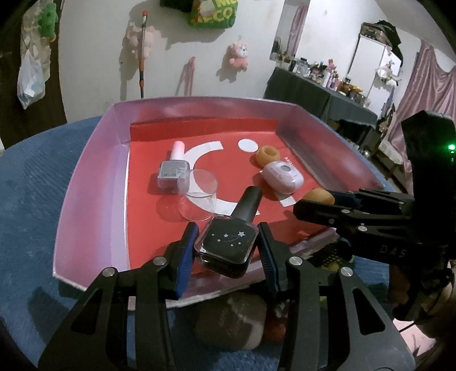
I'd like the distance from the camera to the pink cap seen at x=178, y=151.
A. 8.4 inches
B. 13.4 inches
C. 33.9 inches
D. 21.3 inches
A. 8.4 inches
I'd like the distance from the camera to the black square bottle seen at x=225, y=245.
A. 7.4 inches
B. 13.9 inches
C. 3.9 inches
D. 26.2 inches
C. 3.9 inches
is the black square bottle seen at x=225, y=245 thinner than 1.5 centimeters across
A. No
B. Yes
A. No
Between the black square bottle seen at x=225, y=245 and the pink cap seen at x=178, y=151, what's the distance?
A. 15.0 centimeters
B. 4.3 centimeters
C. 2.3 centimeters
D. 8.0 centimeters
A. 15.0 centimeters
